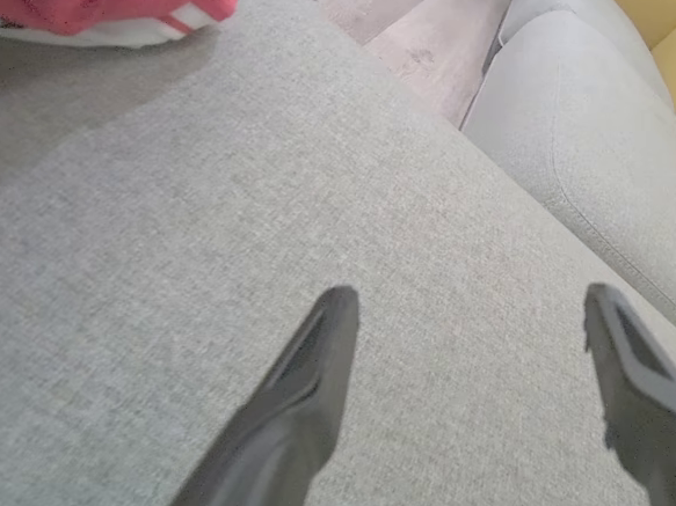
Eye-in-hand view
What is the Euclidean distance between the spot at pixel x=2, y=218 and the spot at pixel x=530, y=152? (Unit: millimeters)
592
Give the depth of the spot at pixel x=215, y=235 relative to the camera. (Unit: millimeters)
199
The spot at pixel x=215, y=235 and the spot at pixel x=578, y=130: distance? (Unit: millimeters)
624
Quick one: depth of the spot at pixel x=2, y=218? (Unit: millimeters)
167
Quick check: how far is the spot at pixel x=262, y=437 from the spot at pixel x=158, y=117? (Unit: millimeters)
169
